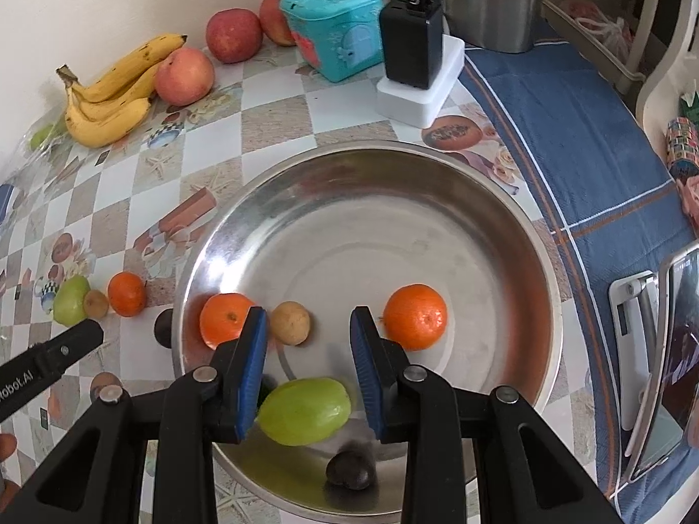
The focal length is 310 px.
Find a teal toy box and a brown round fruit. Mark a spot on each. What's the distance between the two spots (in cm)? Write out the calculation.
Teal toy box: pixel (331, 16), depth ≈ 21.1 cm
Brown round fruit: pixel (288, 318), depth ≈ 17.9 cm
Gap across the image ≈ 23.2 cm
Depth gap = 21.1 - 17.9 = 3.2 cm
Distance = √(gap across the image² + depth gap²) = √(23.2² + 3.2²) = 23.4 cm
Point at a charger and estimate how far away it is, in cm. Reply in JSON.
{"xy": [410, 22], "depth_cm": 16.4}
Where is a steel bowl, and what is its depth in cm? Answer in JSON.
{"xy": [342, 224], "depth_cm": 21.7}
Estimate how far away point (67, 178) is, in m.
0.360
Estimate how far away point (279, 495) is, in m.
0.126
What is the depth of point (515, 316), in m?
0.153
